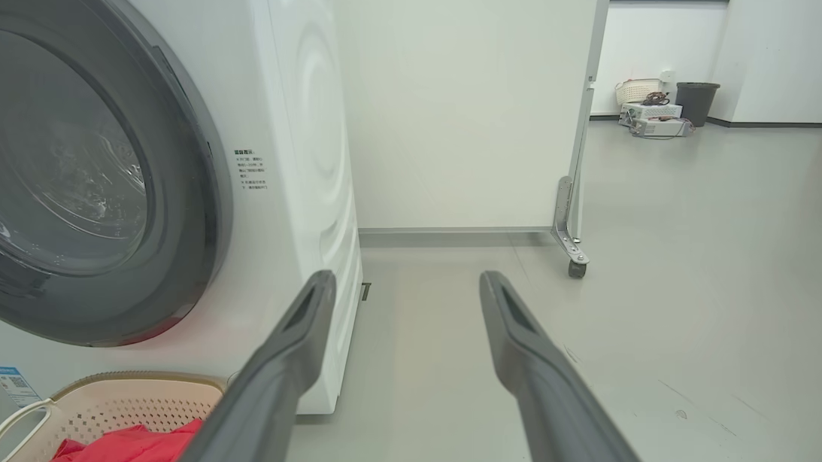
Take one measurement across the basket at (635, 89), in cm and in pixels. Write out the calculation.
Actual size ~ 36.4 cm
Endpoints: (615, 93), (660, 86)
Apparent size = sqrt((660 - 615)**2 + (93 - 86)**2) = 46 px
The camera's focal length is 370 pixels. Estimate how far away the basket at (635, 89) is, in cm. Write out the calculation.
Depth = focal length * actual size / apparent size = 370 * 36.4 / 46 = 292.8 cm
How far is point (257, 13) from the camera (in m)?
0.352
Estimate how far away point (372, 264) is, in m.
1.154
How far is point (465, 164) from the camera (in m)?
1.018
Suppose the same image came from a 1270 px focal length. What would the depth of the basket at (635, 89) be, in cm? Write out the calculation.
Depth = focal length * actual size / apparent size = 1270 * 36.4 / 46 = 1005.0 cm
